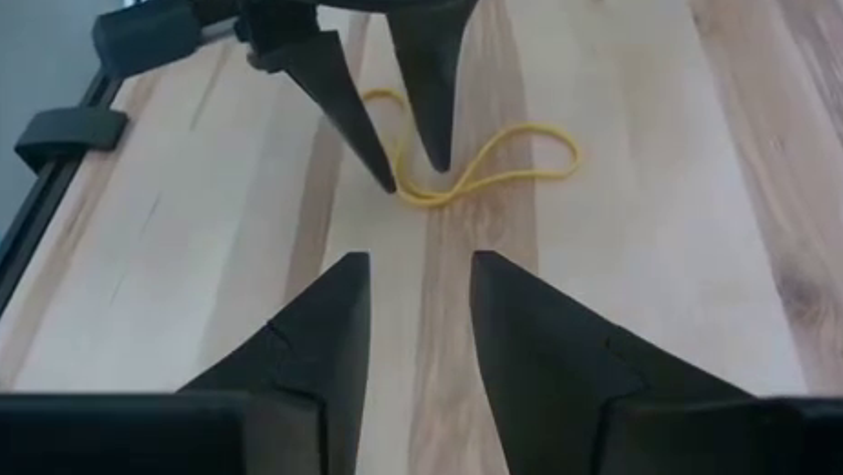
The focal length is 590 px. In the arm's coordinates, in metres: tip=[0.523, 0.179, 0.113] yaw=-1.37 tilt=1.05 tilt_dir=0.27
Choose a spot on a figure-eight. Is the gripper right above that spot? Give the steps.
Figure-eight: at (482, 168)
Where the gripper would land: (440, 453)
Offset right in the image ≈ 0.029 m
Offset up in the image ≈ 0.122 m
Image right, in the arm's axes = (cos(yaw), sin(yaw)) = (cos(-1.37), sin(-1.37)) = (0.199, -0.980)
Image up, in the arm's axes = (-sin(yaw), cos(yaw)) = (0.980, 0.199)
Move = offset right * image right + offset up * image up = 0.029 * (0.199, -0.980) + 0.122 * (0.980, 0.199) = (0.125, -0.004) m
New position = tip + move = (0.523, 0.179) + (0.125, -0.004) = (0.648, 0.175) m
Length of the move = sqrt(0.125^2 + (-0.004)^2) = 0.125 m
Lined up (within 0.02 m)? 0.125 >= 0.02, so no
